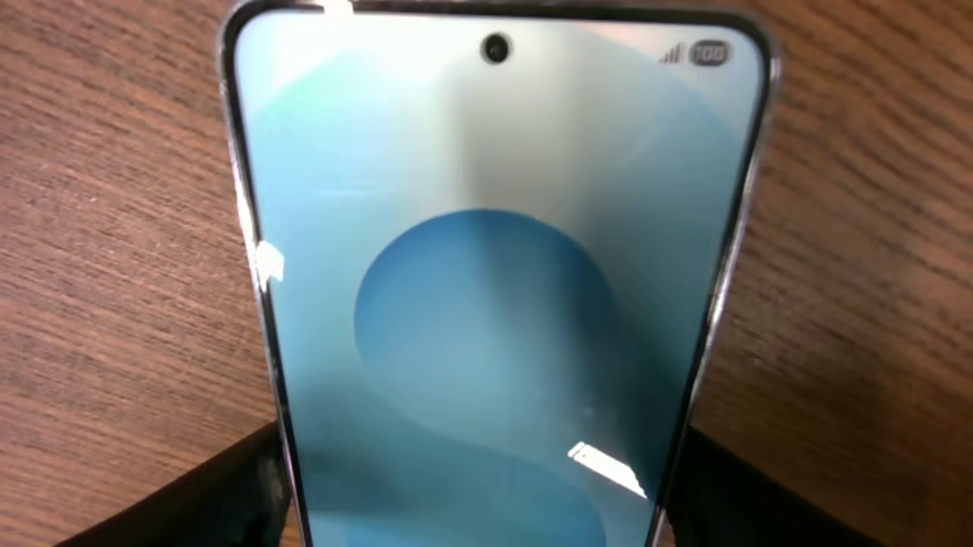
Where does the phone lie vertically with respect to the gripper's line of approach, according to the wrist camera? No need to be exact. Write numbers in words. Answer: Up: fifty-seven millimetres.
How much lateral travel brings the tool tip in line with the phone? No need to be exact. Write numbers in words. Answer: Right: two millimetres.
